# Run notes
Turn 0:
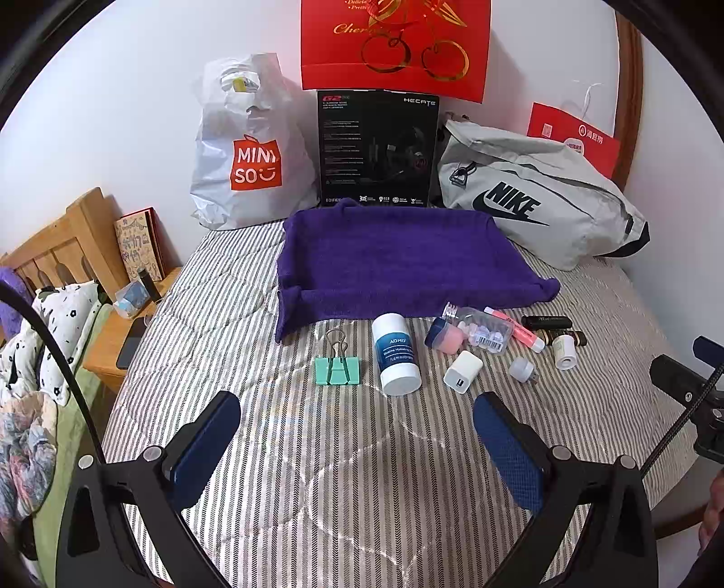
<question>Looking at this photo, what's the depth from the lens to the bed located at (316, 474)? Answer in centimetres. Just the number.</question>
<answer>20.0</answer>
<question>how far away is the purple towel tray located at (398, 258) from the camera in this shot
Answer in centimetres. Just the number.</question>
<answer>39.4</answer>
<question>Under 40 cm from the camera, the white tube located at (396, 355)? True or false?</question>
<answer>true</answer>
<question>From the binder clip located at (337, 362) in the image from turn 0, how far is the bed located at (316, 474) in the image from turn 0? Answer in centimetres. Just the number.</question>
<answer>10.7</answer>
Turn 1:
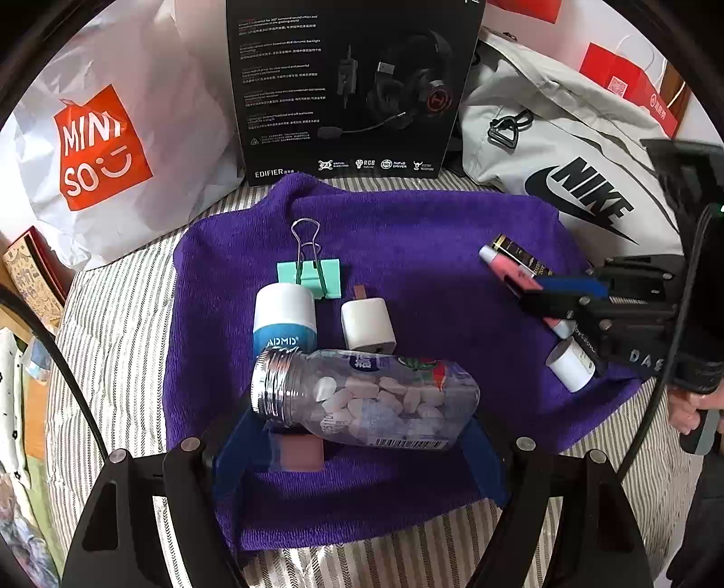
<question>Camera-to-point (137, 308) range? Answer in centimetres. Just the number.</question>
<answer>18.0</answer>
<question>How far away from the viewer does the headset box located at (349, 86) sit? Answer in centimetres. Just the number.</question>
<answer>17.9</answer>
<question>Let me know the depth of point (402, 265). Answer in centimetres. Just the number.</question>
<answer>20.8</answer>
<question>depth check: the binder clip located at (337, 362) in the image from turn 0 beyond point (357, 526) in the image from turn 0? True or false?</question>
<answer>true</answer>
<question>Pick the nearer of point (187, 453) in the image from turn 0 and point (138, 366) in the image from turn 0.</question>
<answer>point (187, 453) in the image from turn 0</answer>
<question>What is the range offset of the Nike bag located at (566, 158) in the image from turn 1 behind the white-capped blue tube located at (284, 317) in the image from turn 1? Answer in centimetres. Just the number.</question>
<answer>4.5</answer>
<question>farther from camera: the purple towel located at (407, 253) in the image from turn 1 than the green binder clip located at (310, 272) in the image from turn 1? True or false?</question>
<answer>true</answer>
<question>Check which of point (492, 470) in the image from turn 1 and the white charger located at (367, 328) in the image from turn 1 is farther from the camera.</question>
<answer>white charger located at (367, 328) in the image from turn 1</answer>
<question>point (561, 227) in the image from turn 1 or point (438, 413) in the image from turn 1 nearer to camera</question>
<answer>point (438, 413) in the image from turn 1</answer>
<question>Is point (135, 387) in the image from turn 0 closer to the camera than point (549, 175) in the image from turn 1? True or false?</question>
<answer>false</answer>
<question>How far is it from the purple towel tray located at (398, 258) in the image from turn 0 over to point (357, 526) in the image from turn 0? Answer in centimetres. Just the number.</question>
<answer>33.8</answer>
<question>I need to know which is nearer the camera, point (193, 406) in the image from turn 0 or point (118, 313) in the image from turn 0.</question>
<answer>point (193, 406) in the image from turn 0</answer>
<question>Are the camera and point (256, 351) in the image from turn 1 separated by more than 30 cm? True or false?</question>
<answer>false</answer>
